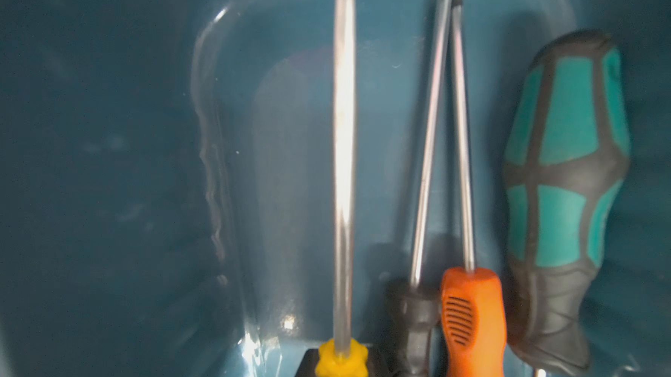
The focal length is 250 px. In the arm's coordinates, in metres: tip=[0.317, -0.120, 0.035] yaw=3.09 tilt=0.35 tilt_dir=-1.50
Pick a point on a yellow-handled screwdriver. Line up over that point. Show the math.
Yellow-handled screwdriver: at (342, 376)
Going straight down, the gripper lands at: (328, 352)
Offset right in the picture ≈ 0.005 m
Offset up in the picture ≈ 0.008 m (measured in the arm's xy plane; from this camera angle, the point appears below the landing spot)
Picture right, in the arm's axes = (cos(yaw), sin(yaw)) = (cos(3.09), sin(3.09)) = (-0.999, 0.052)
Picture up, in the arm's axes = (-sin(yaw), cos(yaw)) = (-0.052, -0.999)
Move = offset right * picture right + offset up * picture up = 0.005 * (-0.999, 0.052) + 0.008 * (-0.052, -0.999) = (-0.005, -0.008) m
Target = tip + move = (0.317, -0.120) + (-0.005, -0.008) = (0.312, -0.128) m
Distance to move = sqrt((-0.005)^2 + (-0.008)^2) = 0.009 m
Lined up already (within 0.02 m)? 0.009 < 0.02, so yes
